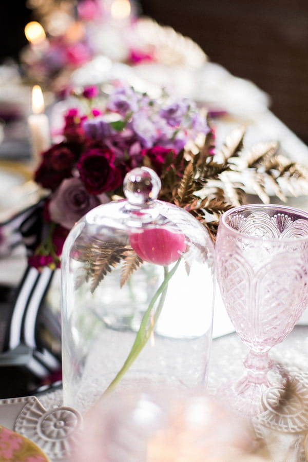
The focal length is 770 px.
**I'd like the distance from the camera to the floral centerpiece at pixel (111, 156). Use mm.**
Approximately 795 millimetres.

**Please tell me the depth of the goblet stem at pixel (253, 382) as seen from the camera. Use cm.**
Approximately 71.9 centimetres.

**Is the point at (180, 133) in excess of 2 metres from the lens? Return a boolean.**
False

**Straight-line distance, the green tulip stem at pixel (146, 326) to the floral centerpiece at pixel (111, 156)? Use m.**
Approximately 0.201 metres.

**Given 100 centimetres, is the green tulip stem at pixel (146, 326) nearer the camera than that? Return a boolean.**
True

